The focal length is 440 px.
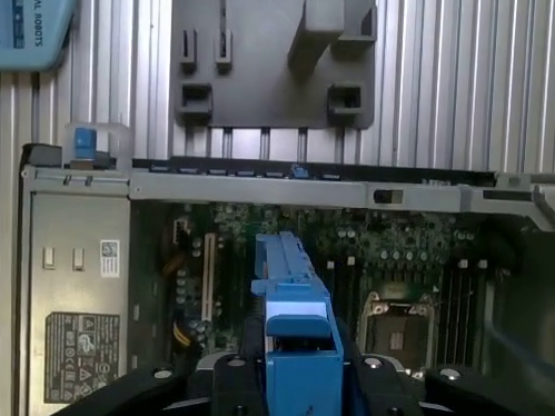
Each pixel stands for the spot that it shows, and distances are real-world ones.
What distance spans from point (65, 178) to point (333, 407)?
237 millimetres

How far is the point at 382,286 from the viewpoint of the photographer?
0.460 m

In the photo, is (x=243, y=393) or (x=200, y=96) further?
(x=200, y=96)

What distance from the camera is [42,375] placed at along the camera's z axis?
295 mm

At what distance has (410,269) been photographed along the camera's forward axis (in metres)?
0.460

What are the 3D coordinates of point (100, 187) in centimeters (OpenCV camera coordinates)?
(-11.7, -1.4, 28.3)

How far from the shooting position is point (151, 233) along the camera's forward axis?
0.352 m

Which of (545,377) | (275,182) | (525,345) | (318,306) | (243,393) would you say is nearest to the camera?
(243,393)

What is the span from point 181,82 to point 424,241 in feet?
0.954

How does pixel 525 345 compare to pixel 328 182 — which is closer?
pixel 328 182

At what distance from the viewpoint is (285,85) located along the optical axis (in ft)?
1.468

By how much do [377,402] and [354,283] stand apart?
36.6 centimetres

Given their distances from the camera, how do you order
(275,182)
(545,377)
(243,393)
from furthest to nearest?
(545,377), (275,182), (243,393)

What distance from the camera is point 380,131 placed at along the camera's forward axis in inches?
18.23

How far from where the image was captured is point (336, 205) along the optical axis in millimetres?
295

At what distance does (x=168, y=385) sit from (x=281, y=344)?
0.036 metres

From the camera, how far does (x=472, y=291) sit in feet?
1.523

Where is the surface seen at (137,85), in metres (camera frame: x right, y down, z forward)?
(-0.144, -0.126, 0.440)

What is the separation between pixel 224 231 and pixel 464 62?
309 mm

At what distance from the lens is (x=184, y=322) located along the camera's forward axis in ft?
1.405

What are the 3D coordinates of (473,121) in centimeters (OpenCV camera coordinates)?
(20.8, -9.2, 46.9)

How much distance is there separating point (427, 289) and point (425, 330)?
43mm

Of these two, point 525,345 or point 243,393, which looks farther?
point 525,345
